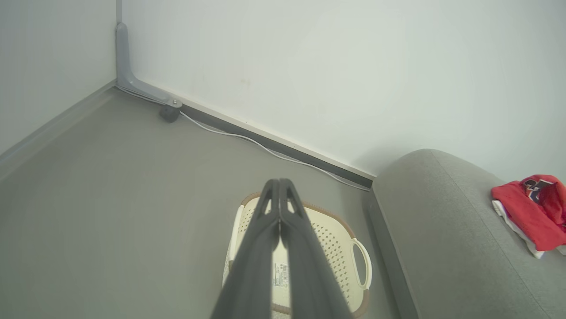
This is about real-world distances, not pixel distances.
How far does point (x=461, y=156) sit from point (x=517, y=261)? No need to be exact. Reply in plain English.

Straight-line distance, point (x=517, y=261) to point (x=461, y=156): 62 centimeters.

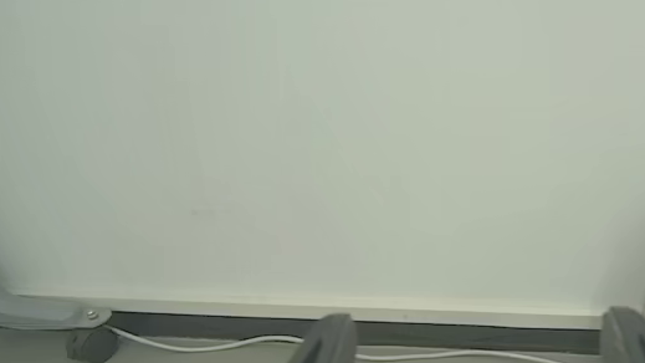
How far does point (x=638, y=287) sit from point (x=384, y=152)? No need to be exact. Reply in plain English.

Straight-line distance, point (x=384, y=152) to point (x=638, y=287): 39 centimeters.

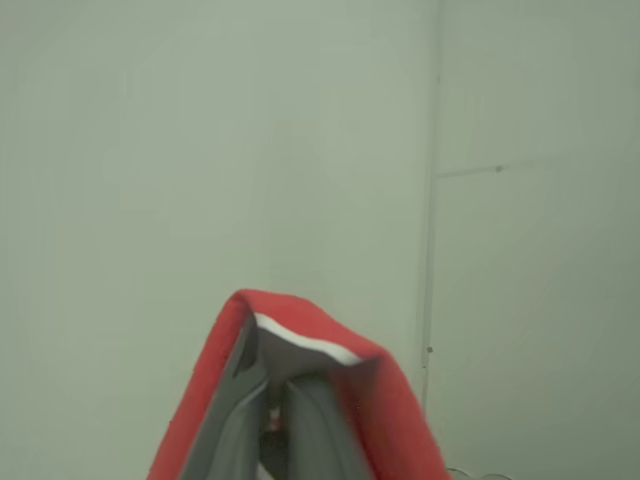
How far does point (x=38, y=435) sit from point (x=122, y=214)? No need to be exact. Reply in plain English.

Straight-line distance, point (x=122, y=214) to point (x=38, y=435): 29 centimeters.

